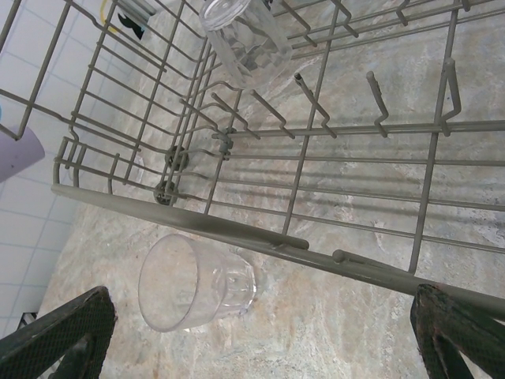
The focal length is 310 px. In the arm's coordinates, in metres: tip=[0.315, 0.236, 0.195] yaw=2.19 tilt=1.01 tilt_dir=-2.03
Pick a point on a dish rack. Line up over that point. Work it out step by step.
Dish rack: pixel (203, 126)
Going straight down, the gripper lands at: (409, 309)
Gap right in the image ≈ -0.206 m
Gap up in the image ≈ 0.226 m
Image right, in the arm's axes = (cos(yaw), sin(yaw)) = (cos(2.19), sin(2.19)) = (-0.580, 0.814)
Image up, in the arm's axes = (-sin(yaw), cos(yaw)) = (-0.814, -0.580)
Move = gap right · image right + gap up · image up = -0.206 · (-0.580, 0.814) + 0.226 · (-0.814, -0.580) = (-0.064, -0.299) m
New position = tip + move = (0.315, 0.236) + (-0.064, -0.299) = (0.251, -0.063) m
Distance to move = √((-0.064)² + (-0.299)²) = 0.306 m
Lined up to begin with (within 0.02 m)? 0.306 ≥ 0.02, so no
